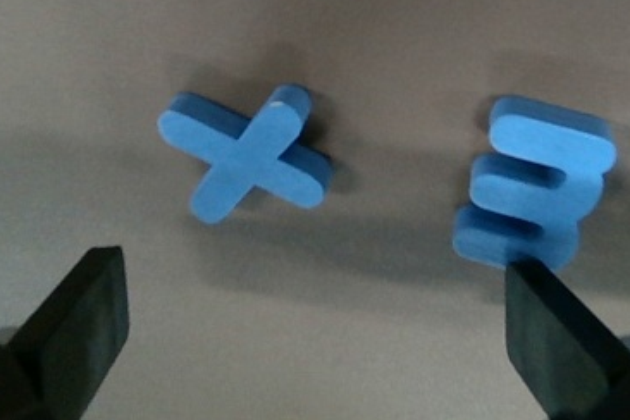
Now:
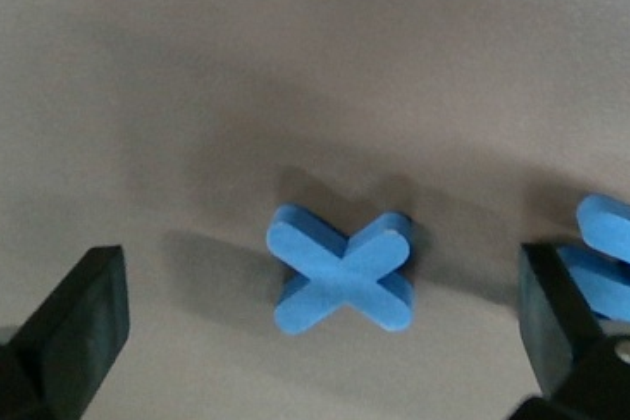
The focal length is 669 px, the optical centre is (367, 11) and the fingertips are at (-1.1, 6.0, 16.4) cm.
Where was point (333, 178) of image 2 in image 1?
[220, 57]
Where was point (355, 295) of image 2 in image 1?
[260, 175]
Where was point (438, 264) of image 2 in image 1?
[347, 133]
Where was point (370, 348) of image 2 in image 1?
[289, 223]
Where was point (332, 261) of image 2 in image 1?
[229, 144]
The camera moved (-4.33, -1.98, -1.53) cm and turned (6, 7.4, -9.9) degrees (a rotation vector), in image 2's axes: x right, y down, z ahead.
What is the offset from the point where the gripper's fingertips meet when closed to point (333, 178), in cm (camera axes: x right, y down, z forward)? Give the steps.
Same point in image 1: (220, 57)
Lens distortion: small
Corrected for the turn = (220, 57) rotated by (-6, -7.4, 9.9) degrees = (112, 96)
Parallax in x = 112 - 333 = -221 px
Pixels from centre = 112 - 367 = -255 px
Depth = (focal length * move right - pixels from centre * move ahead) / parallax = (669 * (-4.33) - (-255) * (-1.53)) / (-221) = (-2896.77 - 390.15) / (-221) = -3286.92 / (-221) = 14.9 cm
Right of the camera = (x - centre x) * depth / focal length = (333 - 367) * 14.9 / 669 = -0.8 cm
Down from the camera = (y - centre y) * depth / focal length = (178 - 11) * 14.9 / 669 = 3.7 cm
Offset = (right, down, depth) - fingertips = (-0.8, 3.7, 14.9) - (-1.1, 6.0, 16.4) = (0.3, -2.3, -1.5) cm
Would the fingertips close on that exact spot? no
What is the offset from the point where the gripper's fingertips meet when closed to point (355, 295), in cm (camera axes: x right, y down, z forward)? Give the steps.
Same point in image 1: (260, 175)
Lens distortion: small
Corrected for the turn = (260, 175) rotated by (-6, -7.4, 9.9) degrees = (129, 228)
Parallax in x = 129 - 355 = -226 px
Pixels from centre = 129 - 367 = -238 px
Depth = (focal length * move right - pixels from centre * move ahead) / parallax = (669 * (-4.33) - (-238) * (-1.53)) / (-226) = (-2896.77 - 364.14) / (-226) = -3260.91 / (-226) = 14.4 cm
Right of the camera = (x - centre x) * depth / focal length = (355 - 367) * 14.4 / 669 = -0.3 cm
Down from the camera = (y - centre y) * depth / focal length = (295 - 11) * 14.4 / 669 = 6.1 cm
Offset = (right, down, depth) - fingertips = (-0.3, 6.1, 14.4) - (-1.1, 6.0, 16.4) = (0.8, 0.1, -2.0) cm
Would the fingertips close on that exact spot? yes
